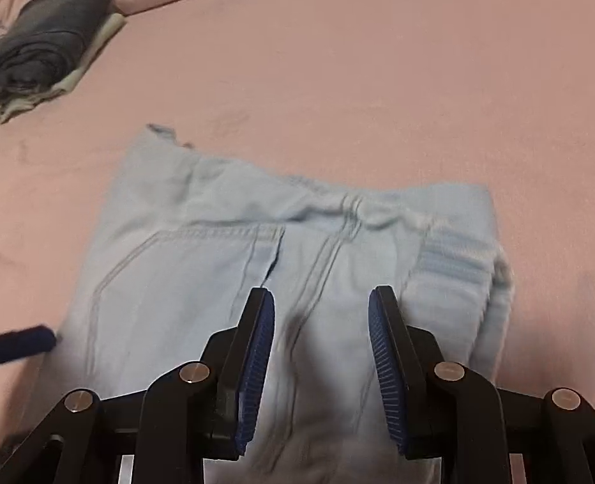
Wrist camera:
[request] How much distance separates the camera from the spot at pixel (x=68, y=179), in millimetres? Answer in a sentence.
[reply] That's 348 mm.
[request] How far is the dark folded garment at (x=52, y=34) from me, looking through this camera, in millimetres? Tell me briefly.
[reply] Close to 437 mm.
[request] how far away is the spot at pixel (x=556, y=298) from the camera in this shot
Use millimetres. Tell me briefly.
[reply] 150 mm from the camera.
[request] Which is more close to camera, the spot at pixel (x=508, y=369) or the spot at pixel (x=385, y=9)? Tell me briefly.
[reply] Looks like the spot at pixel (x=508, y=369).
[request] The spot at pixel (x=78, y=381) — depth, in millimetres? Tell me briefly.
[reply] Estimated at 197 mm.
